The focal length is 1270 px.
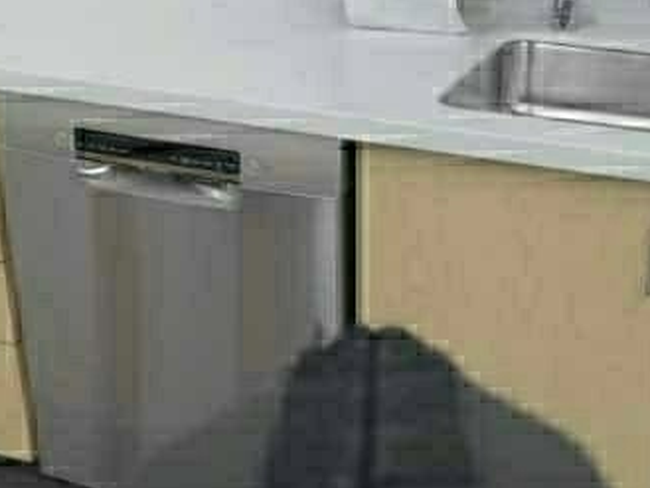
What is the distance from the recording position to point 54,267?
6.158 feet

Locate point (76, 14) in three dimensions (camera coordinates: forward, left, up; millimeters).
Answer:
(1995, 382, 353)

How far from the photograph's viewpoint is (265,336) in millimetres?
1753

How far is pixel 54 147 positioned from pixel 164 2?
37.2 centimetres

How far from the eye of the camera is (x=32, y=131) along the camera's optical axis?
179.3cm

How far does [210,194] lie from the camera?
169.8 cm

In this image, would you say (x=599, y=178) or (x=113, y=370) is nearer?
(x=599, y=178)

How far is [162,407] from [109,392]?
9.3 centimetres

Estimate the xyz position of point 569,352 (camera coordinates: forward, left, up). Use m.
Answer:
(1.561, -0.304, -0.136)

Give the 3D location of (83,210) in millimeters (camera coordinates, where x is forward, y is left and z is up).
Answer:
(1808, 337, 46)

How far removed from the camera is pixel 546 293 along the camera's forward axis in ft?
5.066

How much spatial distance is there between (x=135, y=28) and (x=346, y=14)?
316 mm

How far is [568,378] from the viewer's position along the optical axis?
1.576m

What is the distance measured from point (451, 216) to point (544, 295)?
150mm

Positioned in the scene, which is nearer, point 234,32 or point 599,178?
point 599,178

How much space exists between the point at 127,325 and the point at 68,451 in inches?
11.32

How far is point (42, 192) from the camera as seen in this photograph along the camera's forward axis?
6.006 feet

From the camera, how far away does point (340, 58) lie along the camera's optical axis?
176.3 centimetres

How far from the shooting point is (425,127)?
151.5 cm

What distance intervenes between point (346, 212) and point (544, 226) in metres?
0.267

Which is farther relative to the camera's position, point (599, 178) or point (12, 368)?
point (12, 368)
